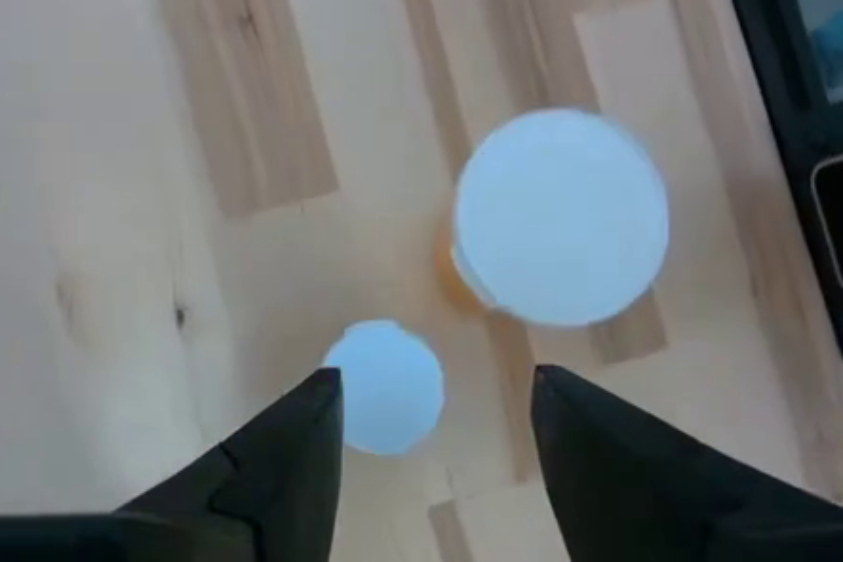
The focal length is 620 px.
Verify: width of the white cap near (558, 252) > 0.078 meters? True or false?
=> False.
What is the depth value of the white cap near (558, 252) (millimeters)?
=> The distance between the lens and the white cap near (558, 252) is 125 millimeters.
